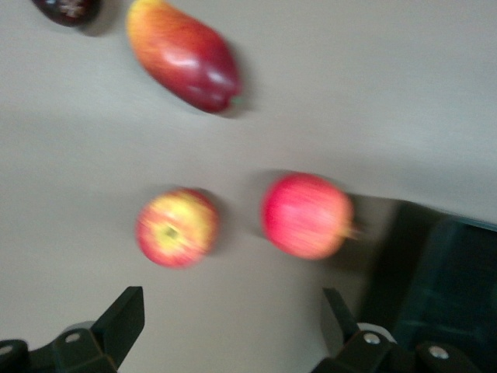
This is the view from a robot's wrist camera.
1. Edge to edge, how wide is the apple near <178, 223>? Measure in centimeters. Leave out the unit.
7.7
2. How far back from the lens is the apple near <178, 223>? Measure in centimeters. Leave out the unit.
26.4
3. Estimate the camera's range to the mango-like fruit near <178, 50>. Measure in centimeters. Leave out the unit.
24.4
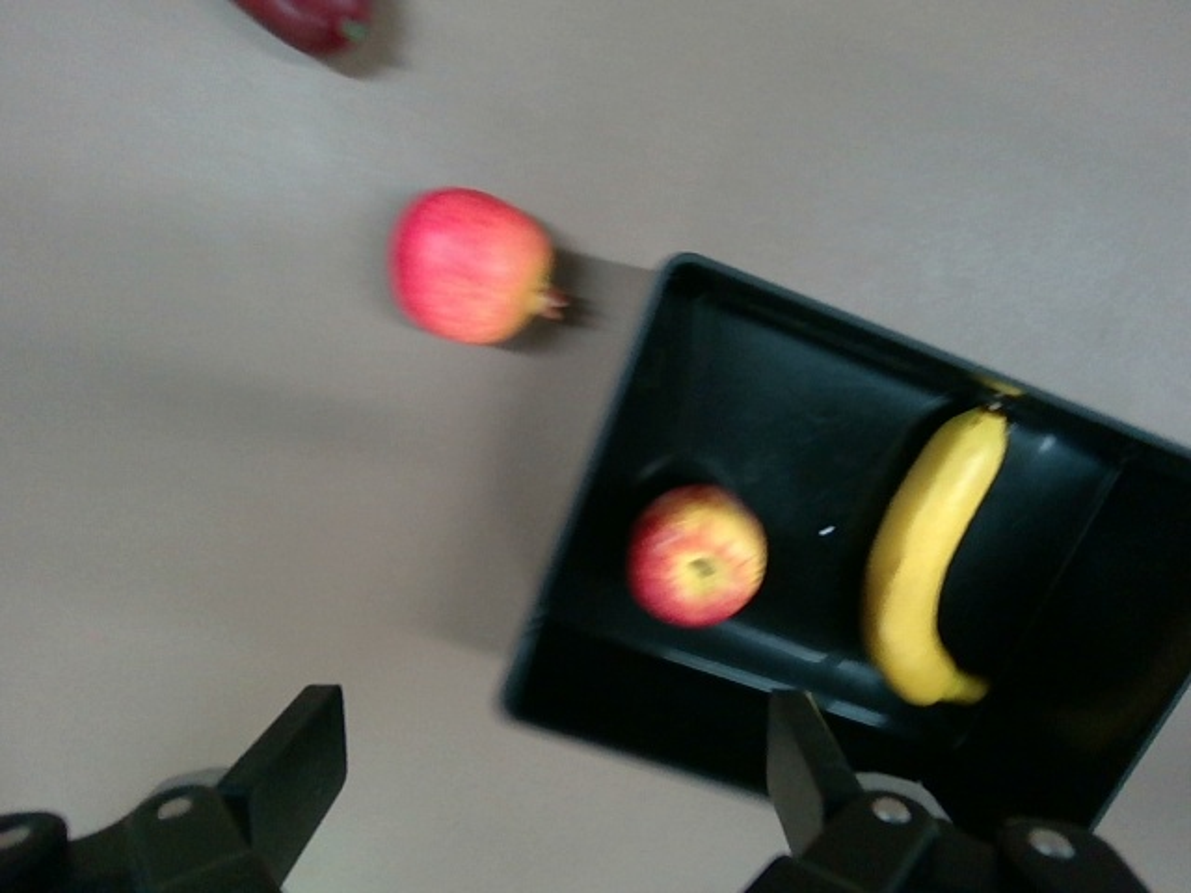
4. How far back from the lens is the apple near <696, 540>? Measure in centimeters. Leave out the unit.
37.2
